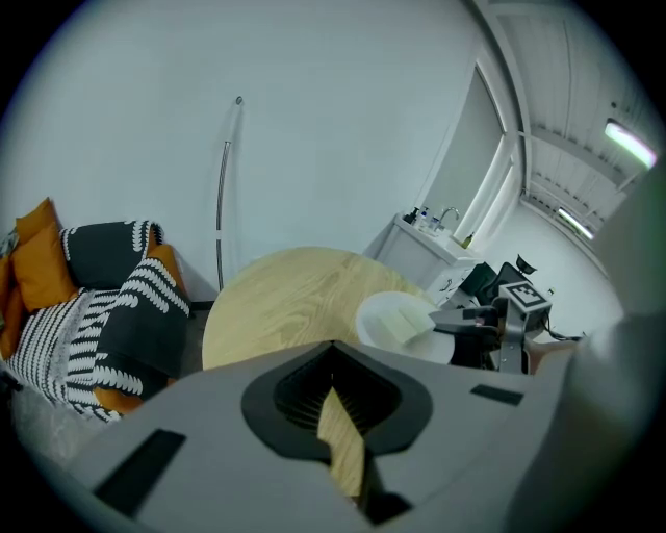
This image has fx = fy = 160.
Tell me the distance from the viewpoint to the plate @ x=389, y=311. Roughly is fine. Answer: 221 millimeters.
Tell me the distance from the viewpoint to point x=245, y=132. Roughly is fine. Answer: 427 millimeters.
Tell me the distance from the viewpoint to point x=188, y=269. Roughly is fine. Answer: 650 millimeters.
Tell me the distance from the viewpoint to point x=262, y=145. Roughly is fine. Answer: 485 millimeters.
